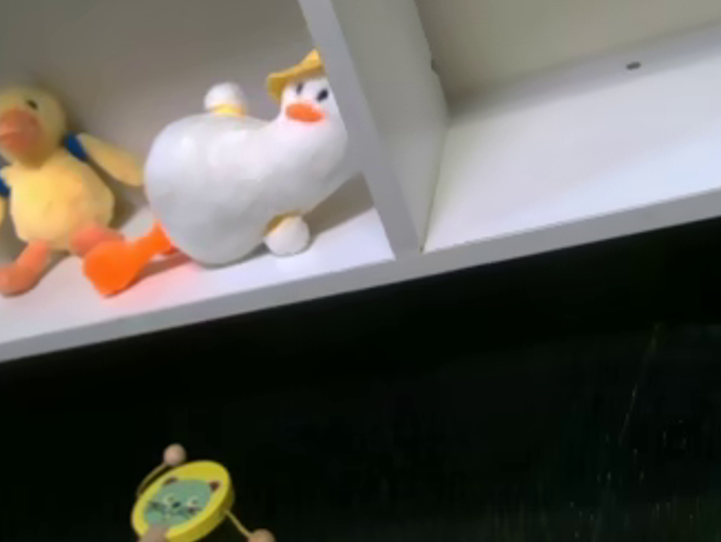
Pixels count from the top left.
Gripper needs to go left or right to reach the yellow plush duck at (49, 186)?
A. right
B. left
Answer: B
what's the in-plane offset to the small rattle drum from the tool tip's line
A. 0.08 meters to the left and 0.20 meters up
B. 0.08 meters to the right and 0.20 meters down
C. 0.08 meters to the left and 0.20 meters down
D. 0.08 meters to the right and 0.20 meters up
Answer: C
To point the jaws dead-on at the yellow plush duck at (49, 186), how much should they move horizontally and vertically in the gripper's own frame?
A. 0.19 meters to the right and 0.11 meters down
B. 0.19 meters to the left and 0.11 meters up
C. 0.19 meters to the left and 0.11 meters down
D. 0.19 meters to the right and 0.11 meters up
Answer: C
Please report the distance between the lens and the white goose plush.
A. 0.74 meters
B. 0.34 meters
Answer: B
